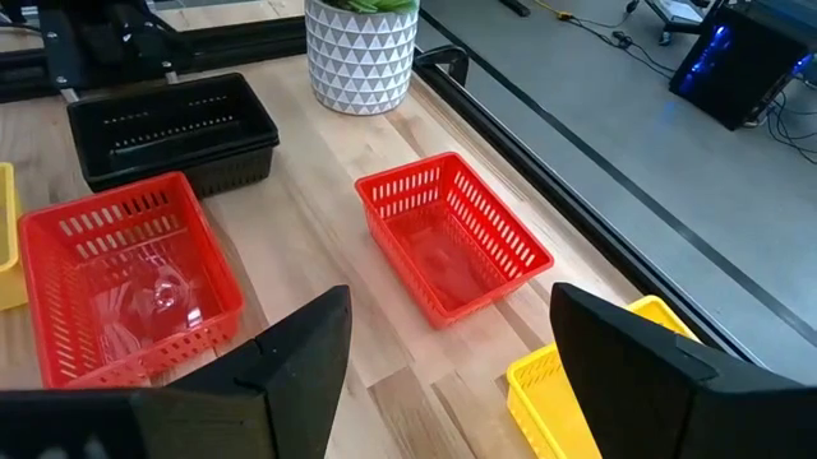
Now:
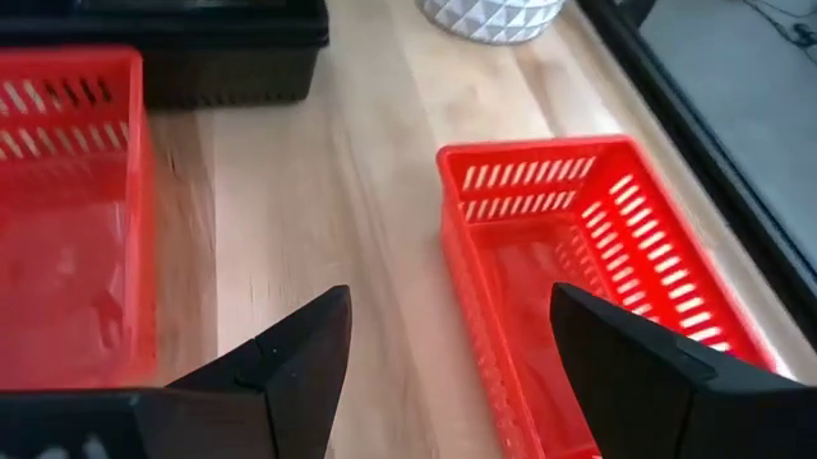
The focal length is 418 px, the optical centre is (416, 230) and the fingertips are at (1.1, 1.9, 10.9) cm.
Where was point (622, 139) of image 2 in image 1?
[451, 153]
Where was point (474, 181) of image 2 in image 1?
[378, 195]
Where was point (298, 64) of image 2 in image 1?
[262, 158]
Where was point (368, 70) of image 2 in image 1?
[301, 151]
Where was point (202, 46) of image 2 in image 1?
[210, 161]
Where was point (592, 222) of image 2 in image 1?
[452, 203]
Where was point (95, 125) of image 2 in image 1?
[157, 219]
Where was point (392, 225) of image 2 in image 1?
[340, 232]
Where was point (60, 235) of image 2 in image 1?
[156, 281]
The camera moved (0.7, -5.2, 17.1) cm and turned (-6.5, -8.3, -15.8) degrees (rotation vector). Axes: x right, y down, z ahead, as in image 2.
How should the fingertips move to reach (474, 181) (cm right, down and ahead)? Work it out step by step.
Same point in image 1: (378, 195)
Lens distortion: small
Corrected for the turn = (378, 195) rotated by (6.5, 8.3, 15.8) degrees = (456, 146)
Shift in y = 146 - 181 = -35 px
Pixels from centre = 146 - 230 = -84 px
Depth = (focal length * move down - pixels from centre * move ahead) / shift = (418 * (-5.2) - (-84) * 17.1) / (-35) = (-2173.6 - (-1436.4)) / (-35) = -737.2 / (-35) = 21.1 cm
Right of the camera = (x - centre x) * depth / focal length = (474 - 416) * 21.1 / 418 = 2.9 cm
Down from the camera = (y - centre y) * depth / focal length = (181 - 230) * 21.1 / 418 = -2.5 cm
Offset = (right, down, depth) - fingertips = (2.9, -2.5, 21.1) - (1.1, 1.9, 10.9) = (1.8, -4.4, 10.2) cm
Would the fingertips close on that exact spot? no
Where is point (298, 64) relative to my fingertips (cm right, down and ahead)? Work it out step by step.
Same point in image 1: (262, 158)
Lens distortion: small
Corrected for the turn = (262, 158) rotated by (6.5, 8.3, 15.8) degrees = (355, 81)
Shift in x = 355 - 298 = 57 px
Pixels from centre = 355 - 416 = -61 px
Depth = (focal length * move right - pixels from centre * move ahead) / shift = (418 * 0.7 - (-61) * 17.1) / 57 = (292.6 - (-1043.1)) / 57 = 1335.7 / 57 = 23.4 cm
Right of the camera = (x - centre x) * depth / focal length = (298 - 416) * 23.4 / 418 = -6.6 cm
Down from the camera = (y - centre y) * depth / focal length = (64 - 230) * 23.4 / 418 = -9.3 cm
Offset = (right, down, depth) - fingertips = (-6.6, -9.3, 23.4) - (1.1, 1.9, 10.9) = (-7.7, -11.2, 12.5) cm
Would the fingertips close on that exact spot? no
